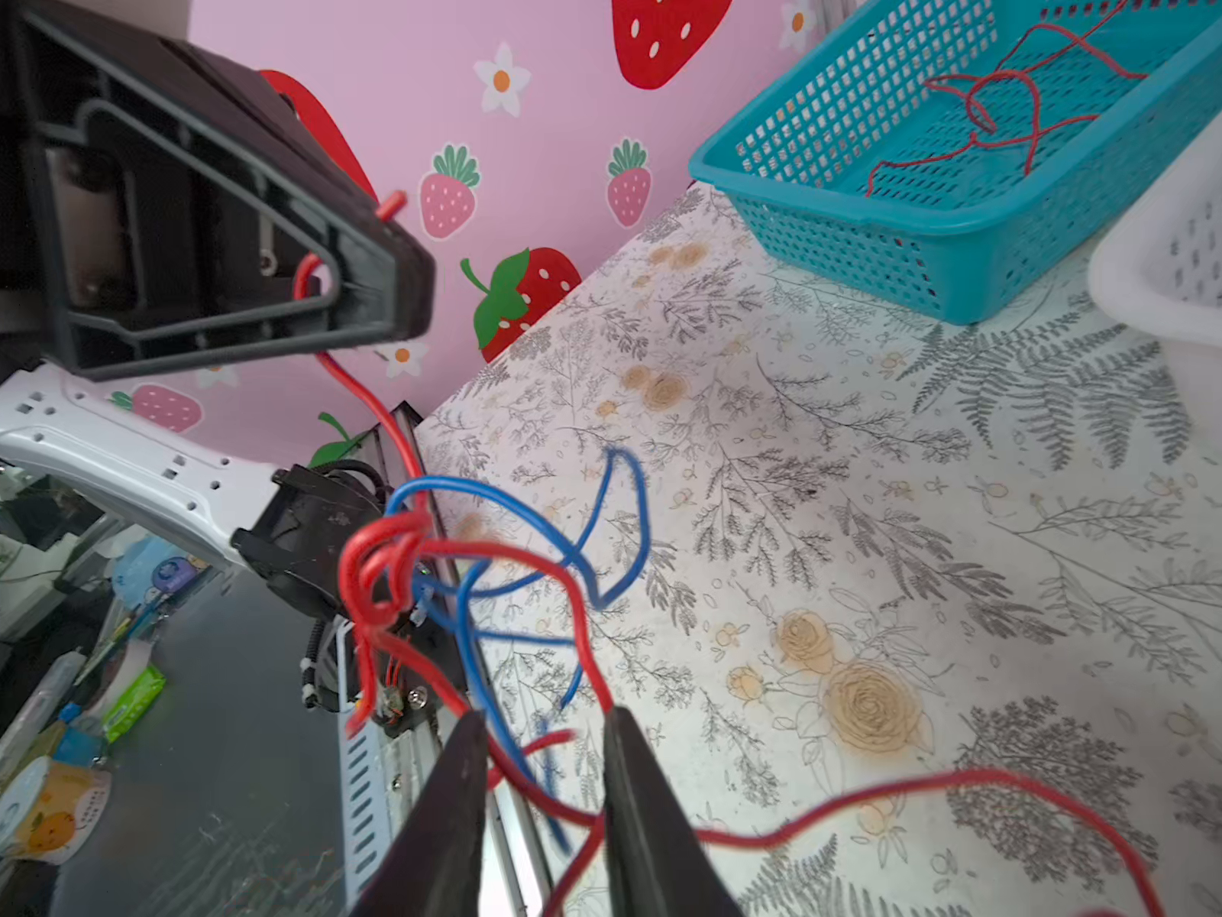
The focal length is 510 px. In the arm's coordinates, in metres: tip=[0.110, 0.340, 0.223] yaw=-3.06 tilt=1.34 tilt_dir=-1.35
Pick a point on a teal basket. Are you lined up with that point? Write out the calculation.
Teal basket: at (958, 231)
Going straight down, the gripper lands at: (789, 910)
Gap right in the image ≈ 0.179 m
Gap up in the image ≈ 0.210 m
Image right, in the arm's axes = (cos(yaw), sin(yaw)) = (cos(-3.06), sin(-3.06)) = (-0.997, -0.082)
Image up, in the arm's axes = (-sin(yaw), cos(yaw)) = (0.082, -0.997)
Move = gap right * image right + gap up * image up = 0.179 * (-0.997, -0.082) + 0.210 * (0.082, -0.997) = (-0.161, -0.224) m
Goal = tip + move = (0.110, 0.340) + (-0.161, -0.224) = (-0.051, 0.116) m
Distance to move = sqrt((-0.161)^2 + (-0.224)^2) = 0.276 m
Lined up (within 0.02 m)? 0.276 >= 0.02, so no
